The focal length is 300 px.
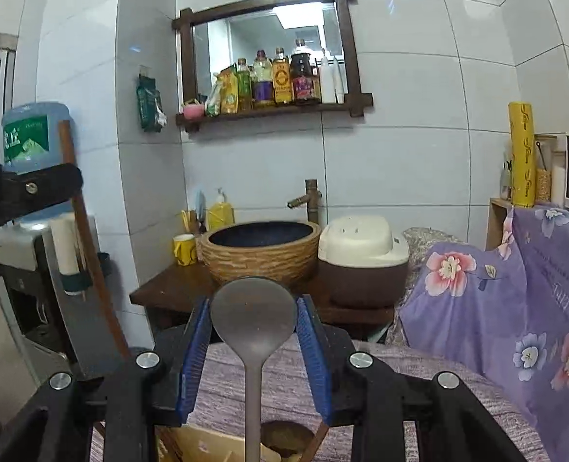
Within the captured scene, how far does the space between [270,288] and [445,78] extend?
1.20 metres

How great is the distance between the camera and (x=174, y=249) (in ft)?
3.66

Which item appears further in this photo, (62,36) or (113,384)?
(62,36)

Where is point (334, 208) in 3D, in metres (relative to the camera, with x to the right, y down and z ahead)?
(0.192, -0.087, 1.146)

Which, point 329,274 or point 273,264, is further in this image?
point 273,264

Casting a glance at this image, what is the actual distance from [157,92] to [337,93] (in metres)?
0.65

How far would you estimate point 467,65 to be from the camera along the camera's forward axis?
0.90m

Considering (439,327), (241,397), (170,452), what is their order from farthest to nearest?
1. (439,327)
2. (241,397)
3. (170,452)

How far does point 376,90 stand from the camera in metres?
1.00

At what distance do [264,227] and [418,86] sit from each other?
81.0 centimetres

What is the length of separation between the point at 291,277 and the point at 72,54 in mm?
1122

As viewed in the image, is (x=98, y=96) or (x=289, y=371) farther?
(x=98, y=96)

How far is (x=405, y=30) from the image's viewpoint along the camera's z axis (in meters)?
0.91

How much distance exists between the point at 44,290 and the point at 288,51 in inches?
47.36

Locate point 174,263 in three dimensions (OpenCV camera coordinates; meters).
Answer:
(-0.434, 0.130, 1.131)

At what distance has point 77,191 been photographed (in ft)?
0.41

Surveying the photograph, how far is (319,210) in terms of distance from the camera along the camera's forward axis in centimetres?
115.8

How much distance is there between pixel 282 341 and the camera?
0.12 meters

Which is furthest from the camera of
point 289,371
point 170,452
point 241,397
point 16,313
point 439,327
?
point 16,313

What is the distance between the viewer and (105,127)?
801mm

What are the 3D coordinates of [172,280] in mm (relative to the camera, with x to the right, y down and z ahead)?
(-378, 171, 958)

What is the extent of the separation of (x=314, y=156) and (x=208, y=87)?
1.750 feet

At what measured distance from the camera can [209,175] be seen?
1.20 m
